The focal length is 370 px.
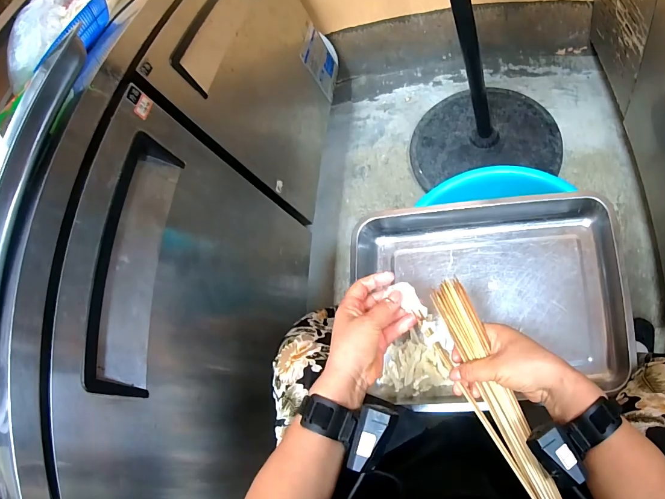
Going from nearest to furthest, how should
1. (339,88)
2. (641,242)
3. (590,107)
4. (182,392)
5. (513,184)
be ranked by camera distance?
(182,392) → (513,184) → (641,242) → (590,107) → (339,88)

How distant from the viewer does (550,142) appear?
84.2 centimetres

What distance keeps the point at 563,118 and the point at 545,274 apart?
72.2 centimetres

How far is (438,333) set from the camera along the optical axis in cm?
38.1

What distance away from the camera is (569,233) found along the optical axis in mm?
462

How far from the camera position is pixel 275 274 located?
71.4 centimetres

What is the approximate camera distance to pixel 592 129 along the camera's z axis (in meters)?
0.860

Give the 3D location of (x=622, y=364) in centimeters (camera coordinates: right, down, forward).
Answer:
(36.0, 14.6, 34.7)

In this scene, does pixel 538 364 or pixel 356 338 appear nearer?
pixel 538 364

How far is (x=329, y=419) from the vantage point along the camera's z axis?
1.070 ft

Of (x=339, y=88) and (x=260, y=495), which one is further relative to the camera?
(x=339, y=88)

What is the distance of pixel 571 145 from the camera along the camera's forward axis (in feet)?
2.837

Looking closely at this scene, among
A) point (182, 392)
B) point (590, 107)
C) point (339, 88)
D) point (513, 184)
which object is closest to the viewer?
point (182, 392)

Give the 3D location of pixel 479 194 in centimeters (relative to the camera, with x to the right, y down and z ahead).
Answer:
(22.3, -8.8, 53.8)

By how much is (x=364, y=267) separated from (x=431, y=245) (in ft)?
0.358

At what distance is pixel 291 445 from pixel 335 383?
78 millimetres

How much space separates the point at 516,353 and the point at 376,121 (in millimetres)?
978

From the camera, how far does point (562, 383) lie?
0.892 feet

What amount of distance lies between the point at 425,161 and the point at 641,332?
2.327ft

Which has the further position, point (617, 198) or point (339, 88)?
point (339, 88)

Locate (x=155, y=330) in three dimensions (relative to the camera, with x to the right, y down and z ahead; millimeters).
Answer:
(-238, 96, 440)

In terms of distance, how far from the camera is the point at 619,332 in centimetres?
36.5

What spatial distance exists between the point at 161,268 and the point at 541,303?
0.525 meters
